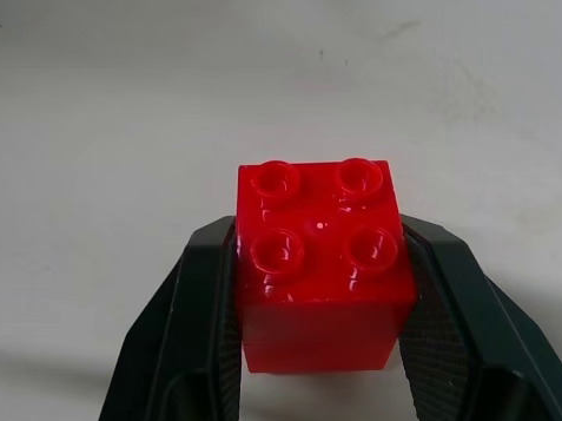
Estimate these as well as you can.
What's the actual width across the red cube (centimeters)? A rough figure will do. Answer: approximately 3 cm
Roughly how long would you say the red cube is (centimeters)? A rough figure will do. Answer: approximately 4 cm
